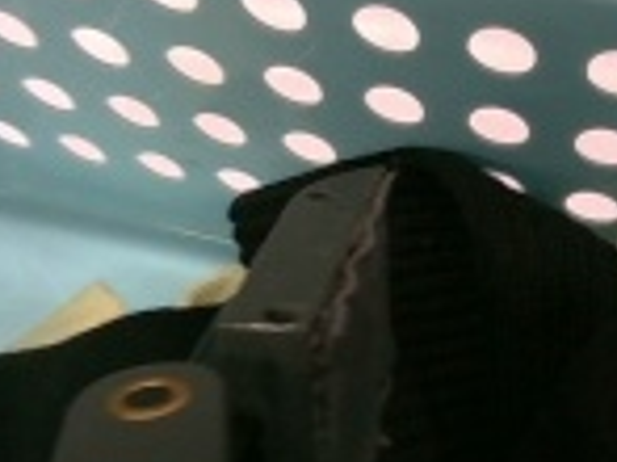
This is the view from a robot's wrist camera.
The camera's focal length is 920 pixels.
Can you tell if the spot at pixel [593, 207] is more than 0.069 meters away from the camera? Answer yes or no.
yes
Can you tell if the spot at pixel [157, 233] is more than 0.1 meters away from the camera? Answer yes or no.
yes
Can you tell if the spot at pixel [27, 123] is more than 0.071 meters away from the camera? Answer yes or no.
yes
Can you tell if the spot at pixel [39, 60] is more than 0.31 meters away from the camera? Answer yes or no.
no
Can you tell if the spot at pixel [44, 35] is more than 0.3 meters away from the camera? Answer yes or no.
no
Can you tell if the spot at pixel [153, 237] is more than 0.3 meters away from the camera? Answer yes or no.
no
